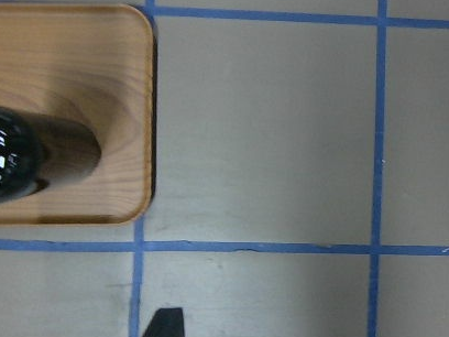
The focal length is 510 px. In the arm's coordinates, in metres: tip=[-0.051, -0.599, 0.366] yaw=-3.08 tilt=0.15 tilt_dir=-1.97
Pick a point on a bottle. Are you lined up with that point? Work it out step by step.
Bottle: at (3, 154)
Spot straight below the gripper: (285, 201)
Offset right in the picture ≈ -0.206 m
Offset up in the picture ≈ 0.052 m
Picture right, in the arm's axes = (cos(yaw), sin(yaw)) = (cos(-3.08), sin(-3.08)) = (-0.998, -0.062)
Picture up, in the arm's axes = (-sin(yaw), cos(yaw)) = (0.062, -0.998)
Move = offset right * picture right + offset up * picture up = -0.206 * (-0.998, -0.062) + 0.052 * (0.062, -0.998) = (0.209, -0.039) m
Target = tip + move = (-0.051, -0.599) + (0.209, -0.039) = (0.158, -0.638) m
Length of the move = sqrt(0.209^2 + (-0.039)^2) = 0.213 m
Lined up (within 0.02 m)? 0.213 >= 0.02, so no
